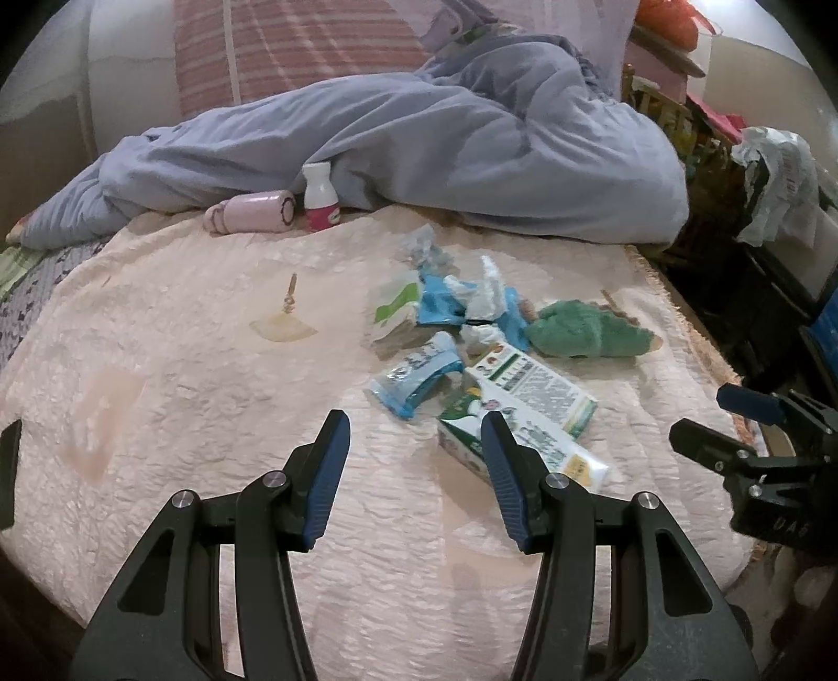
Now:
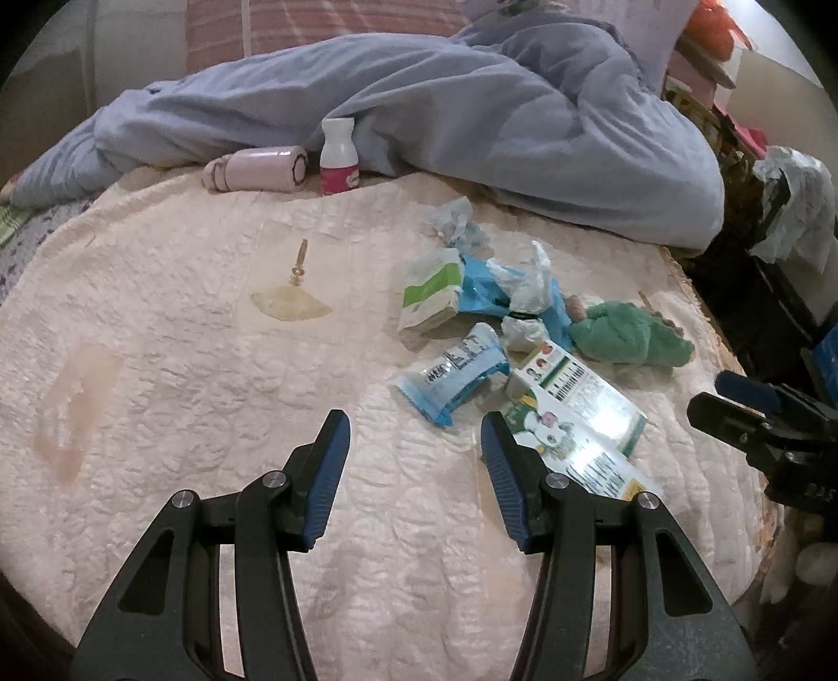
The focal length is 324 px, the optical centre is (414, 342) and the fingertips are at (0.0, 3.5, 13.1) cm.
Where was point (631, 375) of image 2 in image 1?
[590, 367]
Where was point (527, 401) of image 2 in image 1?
[473, 391]
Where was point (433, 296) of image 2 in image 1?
[396, 312]
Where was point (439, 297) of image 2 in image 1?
[400, 312]
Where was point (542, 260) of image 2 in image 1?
[489, 272]
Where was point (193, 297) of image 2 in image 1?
[201, 327]
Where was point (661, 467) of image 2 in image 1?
[621, 448]
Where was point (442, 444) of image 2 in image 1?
[407, 434]
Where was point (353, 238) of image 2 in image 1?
[335, 268]
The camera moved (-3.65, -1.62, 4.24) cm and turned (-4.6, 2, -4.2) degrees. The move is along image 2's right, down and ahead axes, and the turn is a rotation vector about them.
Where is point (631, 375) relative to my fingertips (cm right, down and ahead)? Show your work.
Same point in image 1: (590, 367)
Lens distortion: too large to triangulate
Depth by eye ~ 24.1 cm
Right of the camera ~ 19.3 cm
Down from the camera ~ 2.9 cm
Offset = (right, down, depth) - fingertips = (19.3, 2.9, 24.1) - (0.0, 3.5, 13.1) = (19.3, -0.6, 11.0) cm
Between the fingers? no
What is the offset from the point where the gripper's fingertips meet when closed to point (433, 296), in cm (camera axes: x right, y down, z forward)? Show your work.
Same point in image 1: (396, 312)
Lens distortion: small
Without the rotation = (396, 312) rotated by (4.6, -2, 4.2) degrees = (388, 284)
Disparity in x = 388 - 433 = -45 px
Pixels from centre = 388 - 414 = -26 px
Depth = (focal length * move right - pixels from centre * move ahead) / disparity = (324 * (-3.65) - (-26) * 4.24) / (-45) = (-1182.6 - (-110.24)) / (-45) = -1072.36 / (-45) = 23.8 cm
Right of the camera = (x - centre x) * depth / focal length = (433 - 414) * 23.8 / 324 = 1.4 cm
Down from the camera = (y - centre y) * depth / focal length = (296 - 342) * 23.8 / 324 = -3.4 cm
Offset = (right, down, depth) - fingertips = (1.4, -3.4, 23.8) - (0.0, 3.5, 13.1) = (1.4, -6.9, 10.7) cm
Between the fingers? no
